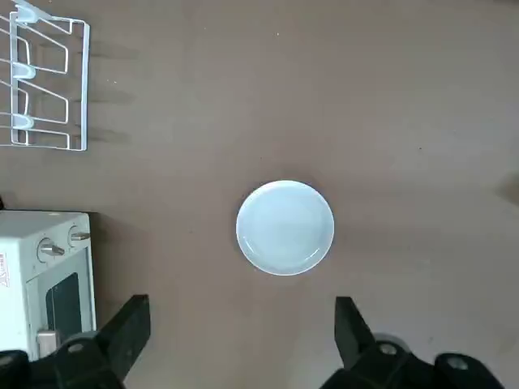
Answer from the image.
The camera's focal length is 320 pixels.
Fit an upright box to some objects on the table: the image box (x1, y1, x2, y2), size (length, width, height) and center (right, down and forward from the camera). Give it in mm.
white plate: [236, 181, 334, 276], [180, 180, 18], [48, 65, 604] mm

